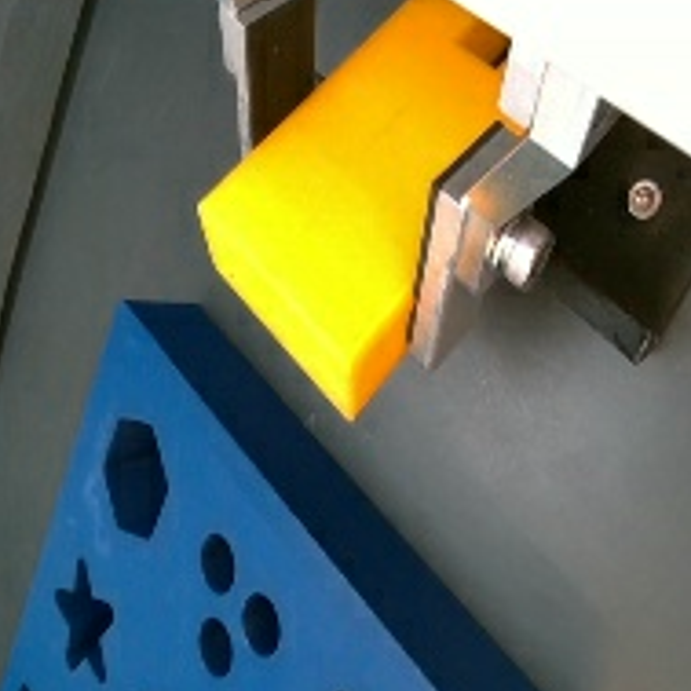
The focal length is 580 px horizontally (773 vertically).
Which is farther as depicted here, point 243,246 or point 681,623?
point 681,623

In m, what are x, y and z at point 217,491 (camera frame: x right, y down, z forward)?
(-0.052, 0.044, 0.229)

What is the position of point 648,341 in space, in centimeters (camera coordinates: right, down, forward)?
(7.0, -0.1, 13.6)

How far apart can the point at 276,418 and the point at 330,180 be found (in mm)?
126

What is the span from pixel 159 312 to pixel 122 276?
2.98 inches

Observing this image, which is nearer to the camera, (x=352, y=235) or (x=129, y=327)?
(x=352, y=235)

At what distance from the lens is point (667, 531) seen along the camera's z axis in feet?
0.65

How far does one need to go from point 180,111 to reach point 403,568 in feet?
0.69

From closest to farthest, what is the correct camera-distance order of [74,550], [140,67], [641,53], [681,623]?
[641,53], [681,623], [74,550], [140,67]

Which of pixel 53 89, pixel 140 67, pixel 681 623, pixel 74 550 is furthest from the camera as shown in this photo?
pixel 53 89

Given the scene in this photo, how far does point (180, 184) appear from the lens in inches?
12.01

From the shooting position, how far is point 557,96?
3.80 inches

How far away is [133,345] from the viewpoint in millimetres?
253

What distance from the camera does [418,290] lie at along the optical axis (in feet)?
0.42

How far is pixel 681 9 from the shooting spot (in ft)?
0.21

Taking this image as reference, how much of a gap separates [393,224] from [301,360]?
3.4 cm

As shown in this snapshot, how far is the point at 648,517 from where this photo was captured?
199mm

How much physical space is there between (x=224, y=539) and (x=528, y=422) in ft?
0.43

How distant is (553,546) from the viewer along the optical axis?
0.703 feet

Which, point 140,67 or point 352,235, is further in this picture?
point 140,67

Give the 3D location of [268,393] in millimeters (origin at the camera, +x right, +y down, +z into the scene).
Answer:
(-37, 17, 272)

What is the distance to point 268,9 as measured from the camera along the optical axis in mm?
140
